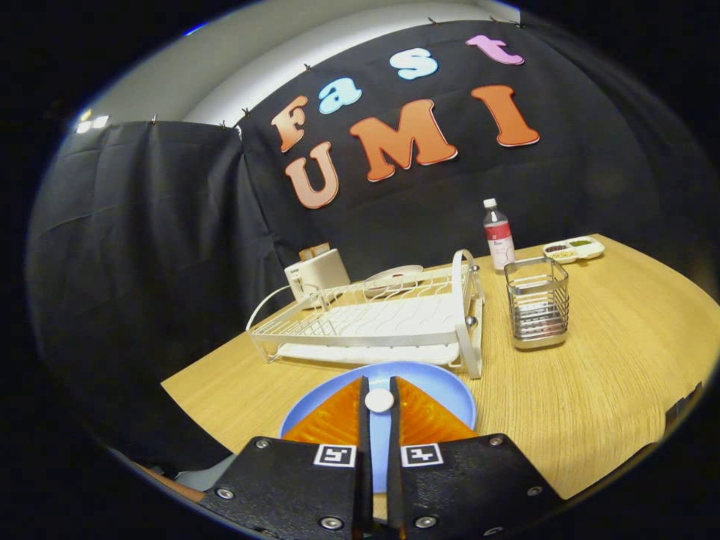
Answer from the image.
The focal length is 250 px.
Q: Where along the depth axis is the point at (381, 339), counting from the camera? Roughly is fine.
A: Looks like 10 inches.
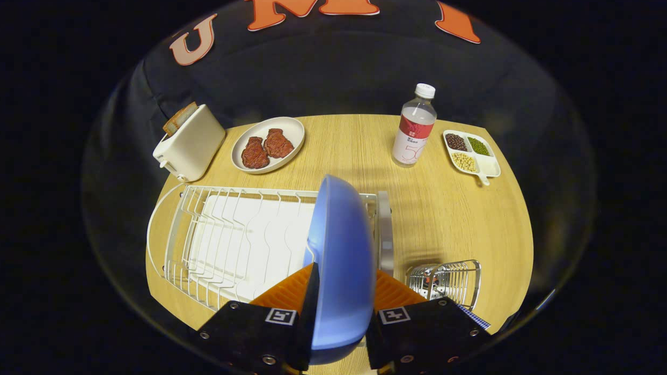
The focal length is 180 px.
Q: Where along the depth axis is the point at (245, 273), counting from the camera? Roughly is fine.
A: Looks like 9 inches.
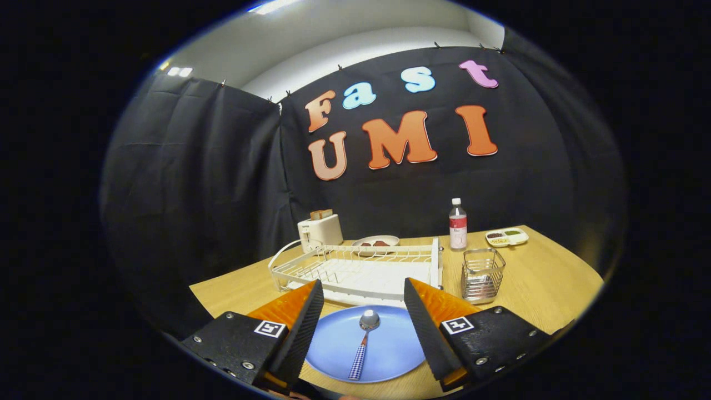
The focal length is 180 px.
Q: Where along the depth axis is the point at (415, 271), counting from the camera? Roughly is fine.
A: Looks like 17 inches.
